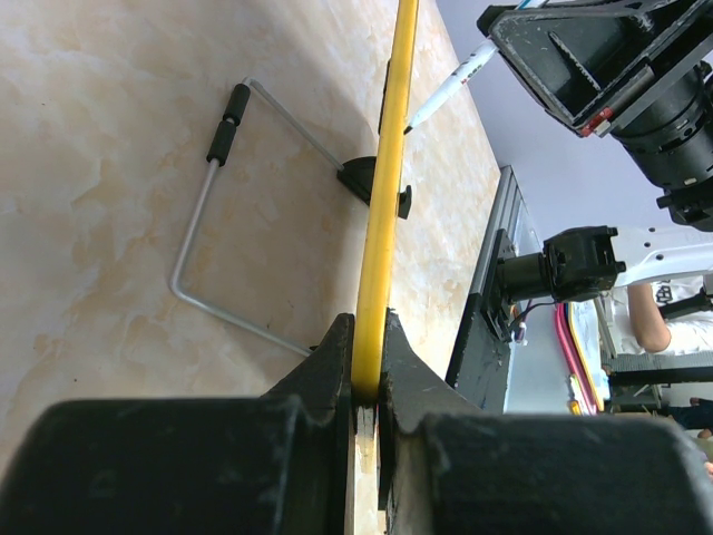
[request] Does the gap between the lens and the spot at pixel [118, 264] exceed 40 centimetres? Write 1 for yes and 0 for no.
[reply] 0
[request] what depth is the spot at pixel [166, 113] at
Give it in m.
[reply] 0.216 metres
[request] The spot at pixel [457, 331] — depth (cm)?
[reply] 47.6 centimetres
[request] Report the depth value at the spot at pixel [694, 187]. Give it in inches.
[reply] 13.1 inches
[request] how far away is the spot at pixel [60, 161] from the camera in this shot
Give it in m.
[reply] 0.171 metres
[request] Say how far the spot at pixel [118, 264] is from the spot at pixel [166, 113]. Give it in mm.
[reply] 84 millimetres
